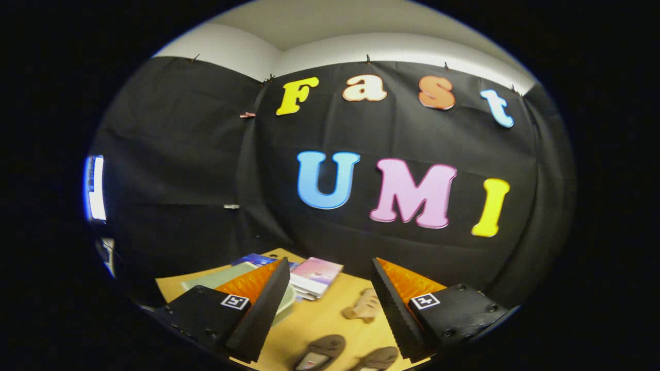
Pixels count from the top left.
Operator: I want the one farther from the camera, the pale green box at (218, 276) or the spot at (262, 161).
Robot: The spot at (262, 161).
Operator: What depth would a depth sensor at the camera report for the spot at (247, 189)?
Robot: 105.6 cm.
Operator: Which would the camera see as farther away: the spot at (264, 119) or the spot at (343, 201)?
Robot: The spot at (264, 119).
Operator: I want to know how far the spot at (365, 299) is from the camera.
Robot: 44.3 cm.
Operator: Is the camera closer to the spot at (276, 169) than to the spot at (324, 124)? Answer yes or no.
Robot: No.
